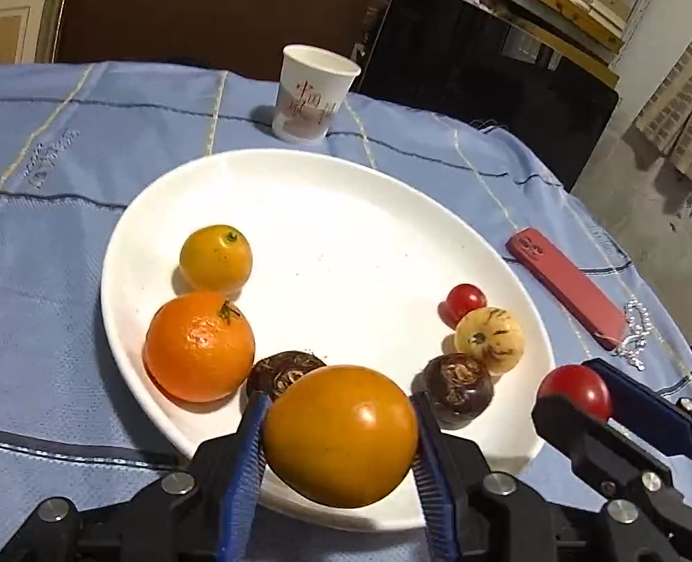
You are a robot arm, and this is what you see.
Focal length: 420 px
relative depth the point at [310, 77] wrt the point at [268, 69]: -733 millimetres.
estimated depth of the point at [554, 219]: 474 millimetres.
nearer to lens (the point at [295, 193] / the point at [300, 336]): The point at [300, 336].
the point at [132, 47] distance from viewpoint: 892 millimetres.
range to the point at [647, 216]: 1288 millimetres.
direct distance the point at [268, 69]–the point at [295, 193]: 957 millimetres.
